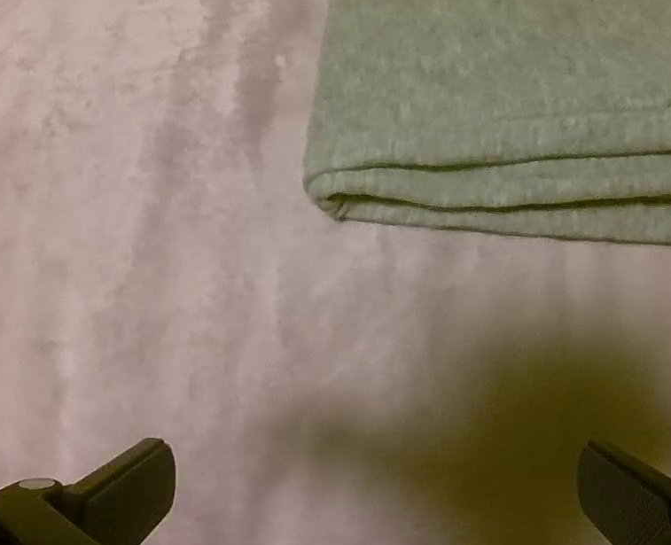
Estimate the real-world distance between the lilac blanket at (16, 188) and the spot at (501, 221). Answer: About 28.4 centimetres
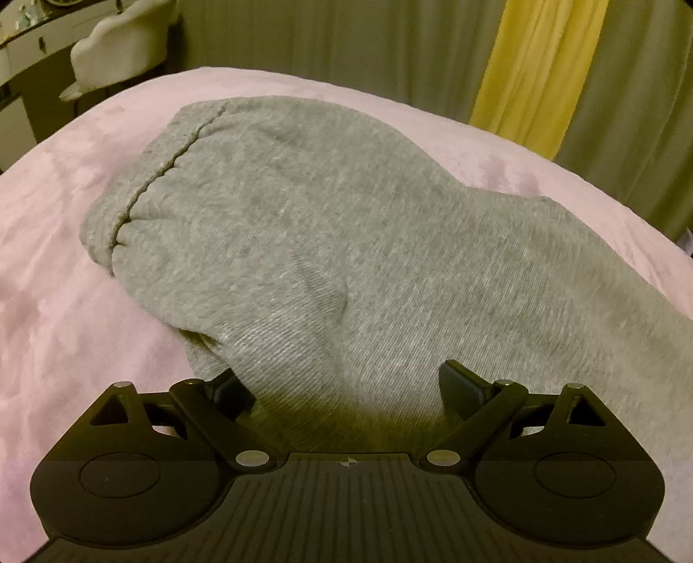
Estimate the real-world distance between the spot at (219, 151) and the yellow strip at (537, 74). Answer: About 100.6 centimetres
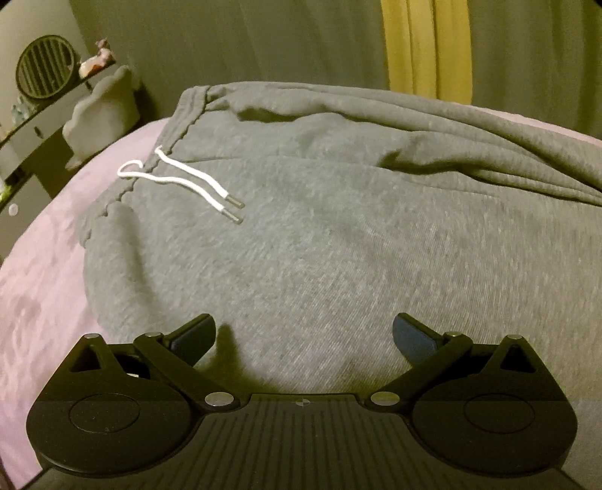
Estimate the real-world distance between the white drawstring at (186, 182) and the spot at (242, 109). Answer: About 15.6 centimetres
